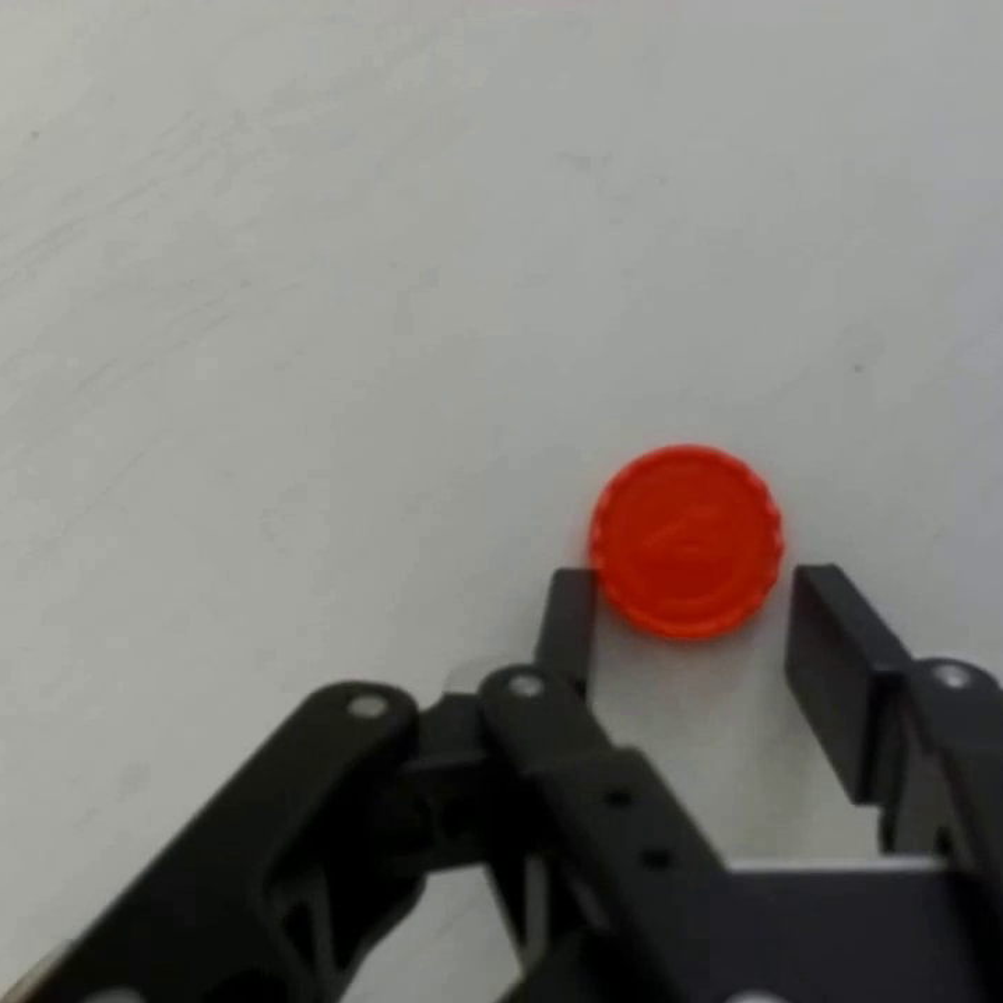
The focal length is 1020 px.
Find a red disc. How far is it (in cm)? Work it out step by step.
Pixel: (685, 528)
Endpoints: (686, 444), (686, 637)
Size in pixels = 637 - 444 = 193 px
Physical size ≈ 3.1 cm
Depth = focal length × physical size / size in pixels = 1020 × 3.1 / 193 = 16.4 cm
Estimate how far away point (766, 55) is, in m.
0.17
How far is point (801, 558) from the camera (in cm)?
17.2
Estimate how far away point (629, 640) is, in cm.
17.1
